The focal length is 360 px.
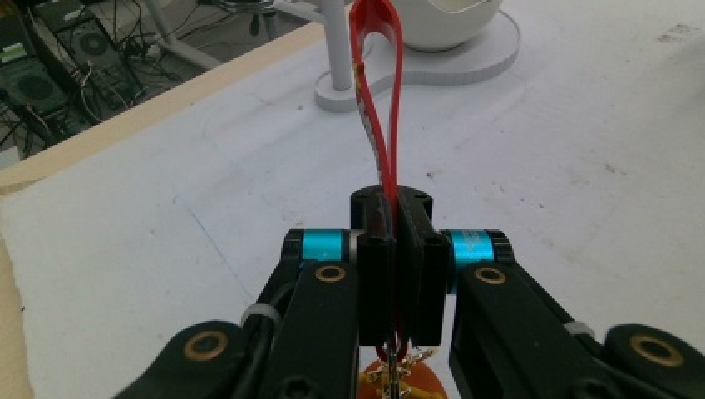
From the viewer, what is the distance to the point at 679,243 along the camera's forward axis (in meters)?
0.247

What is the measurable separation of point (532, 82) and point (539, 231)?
0.182 metres

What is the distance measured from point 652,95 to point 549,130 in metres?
0.115

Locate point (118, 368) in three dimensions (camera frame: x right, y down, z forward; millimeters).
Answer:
(-148, 107, 227)

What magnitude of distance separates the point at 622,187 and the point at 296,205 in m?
0.257

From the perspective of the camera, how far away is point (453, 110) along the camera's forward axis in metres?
0.348

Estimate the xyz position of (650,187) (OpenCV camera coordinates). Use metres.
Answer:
(0.231, -0.010, 0.277)

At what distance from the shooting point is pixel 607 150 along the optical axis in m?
0.303

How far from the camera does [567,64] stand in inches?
14.91

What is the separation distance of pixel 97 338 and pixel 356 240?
24.7cm

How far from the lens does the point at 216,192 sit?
12.24 inches

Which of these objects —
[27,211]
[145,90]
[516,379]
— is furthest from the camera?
[145,90]

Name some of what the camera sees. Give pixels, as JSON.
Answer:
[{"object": "red strap", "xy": [379, 100]}, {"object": "small orange charm", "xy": [408, 383]}]

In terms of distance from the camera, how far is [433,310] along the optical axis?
8.2 cm

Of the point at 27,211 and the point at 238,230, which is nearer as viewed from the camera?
the point at 238,230

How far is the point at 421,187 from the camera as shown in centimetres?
29.6

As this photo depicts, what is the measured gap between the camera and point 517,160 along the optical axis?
0.998 ft

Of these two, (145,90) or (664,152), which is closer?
(664,152)
